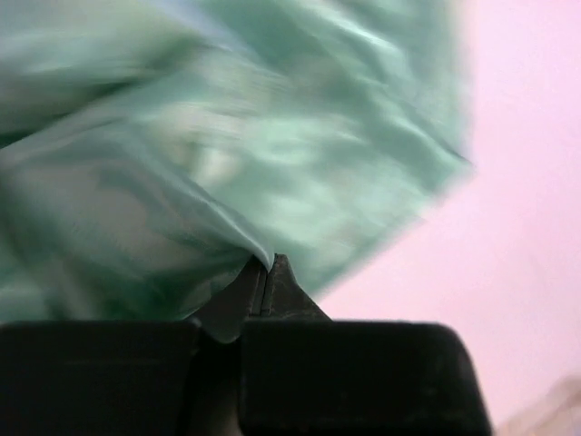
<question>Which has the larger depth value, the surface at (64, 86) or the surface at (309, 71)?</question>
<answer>surface at (309, 71)</answer>
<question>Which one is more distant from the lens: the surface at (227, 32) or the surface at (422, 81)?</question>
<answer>surface at (422, 81)</answer>
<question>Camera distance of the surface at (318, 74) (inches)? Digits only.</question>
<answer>8.0</answer>
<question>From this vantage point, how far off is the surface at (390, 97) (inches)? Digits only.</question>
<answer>9.0</answer>
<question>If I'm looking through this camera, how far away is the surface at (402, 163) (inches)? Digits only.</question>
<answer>9.9</answer>
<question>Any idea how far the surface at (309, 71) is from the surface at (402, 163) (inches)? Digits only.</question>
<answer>3.8</answer>
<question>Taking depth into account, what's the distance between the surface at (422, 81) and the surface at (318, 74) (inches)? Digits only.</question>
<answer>3.2</answer>
